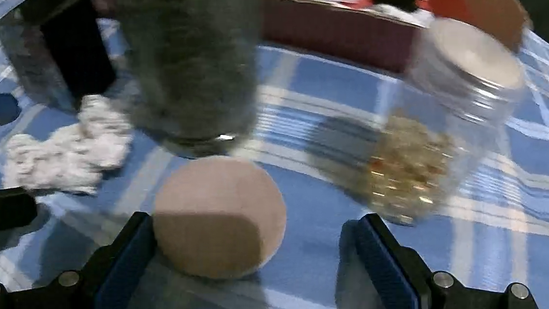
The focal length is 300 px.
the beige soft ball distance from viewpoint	11.2 cm.
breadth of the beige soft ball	5.2 cm.
